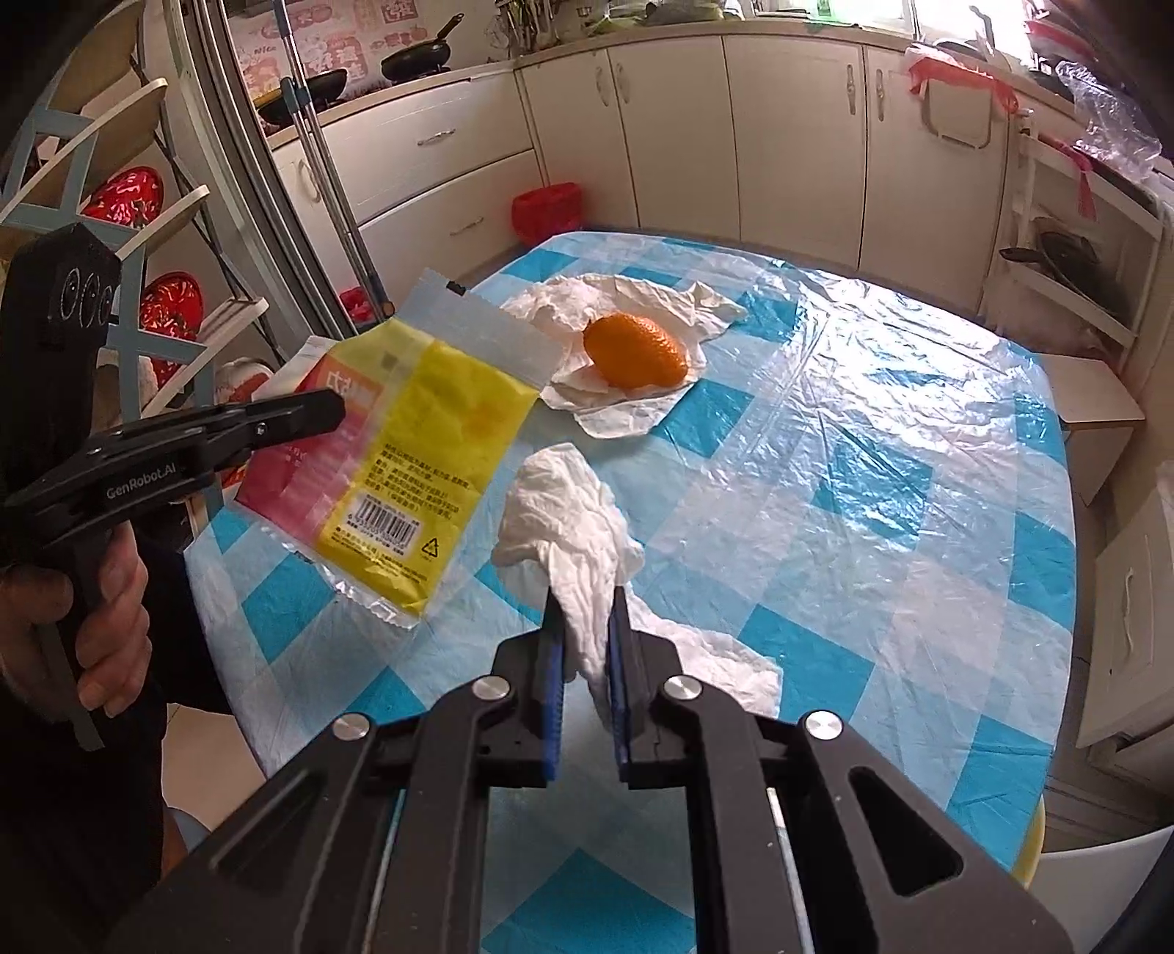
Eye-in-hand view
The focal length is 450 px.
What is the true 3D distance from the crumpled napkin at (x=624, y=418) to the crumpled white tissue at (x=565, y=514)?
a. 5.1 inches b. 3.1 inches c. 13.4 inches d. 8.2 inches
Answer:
a
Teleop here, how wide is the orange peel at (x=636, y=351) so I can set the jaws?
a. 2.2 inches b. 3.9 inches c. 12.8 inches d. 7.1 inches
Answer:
a
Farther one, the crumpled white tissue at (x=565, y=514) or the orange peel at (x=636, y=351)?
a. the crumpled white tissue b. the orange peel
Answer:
b
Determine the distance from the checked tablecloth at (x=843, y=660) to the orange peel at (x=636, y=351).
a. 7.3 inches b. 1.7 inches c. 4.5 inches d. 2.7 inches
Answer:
a
